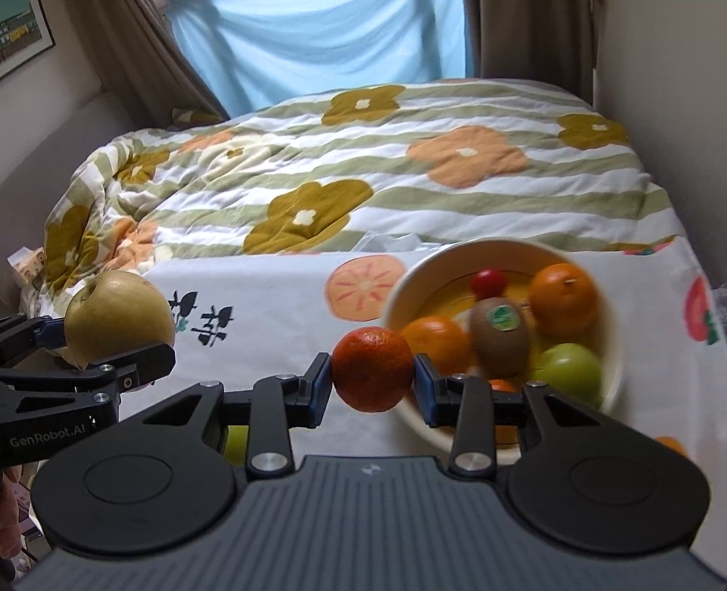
How much more remote from the camera is the green fruit @ 235,445 than the small mandarin @ 372,370? No need to be exact. Answer: That's about 3 inches.
How much more remote from the camera is the cream fruit bowl @ 403,282 than the green apple @ 568,370? No need to be exact. Answer: That's about 4 inches.
How much more remote from the camera is the point at 461,70 than the white fruit-print cloth @ 282,291? No need to be exact. Answer: That's about 35 inches.
How much more remote from the camera is the small red fruit @ 489,282 than the kiwi @ 500,338? No need to be exact. Answer: That's about 2 inches.
From the camera's point of view, how much farther is the point at 636,173 than the point at 314,296? No need to be exact. Answer: 8 inches, approximately.
Am I right that the point at 112,254 is closer to the camera than the point at 465,366, or not? Answer: No
